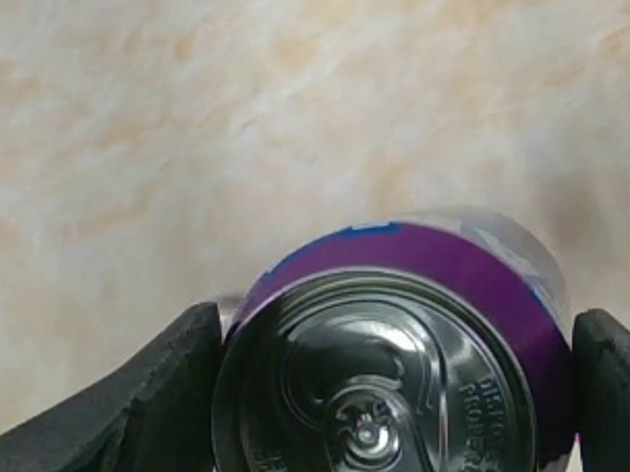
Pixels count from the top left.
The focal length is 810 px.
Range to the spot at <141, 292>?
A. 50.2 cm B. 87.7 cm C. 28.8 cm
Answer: A
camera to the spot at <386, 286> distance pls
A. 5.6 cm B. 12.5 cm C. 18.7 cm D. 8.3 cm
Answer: B
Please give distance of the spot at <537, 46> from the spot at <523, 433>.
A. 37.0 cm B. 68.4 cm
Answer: A
